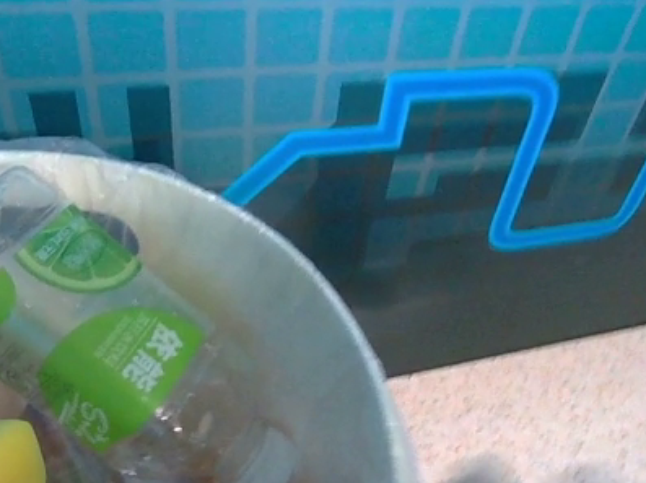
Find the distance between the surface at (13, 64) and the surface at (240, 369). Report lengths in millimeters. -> 166
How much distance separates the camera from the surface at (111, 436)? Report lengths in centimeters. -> 23.8
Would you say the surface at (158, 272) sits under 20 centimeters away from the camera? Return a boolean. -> false
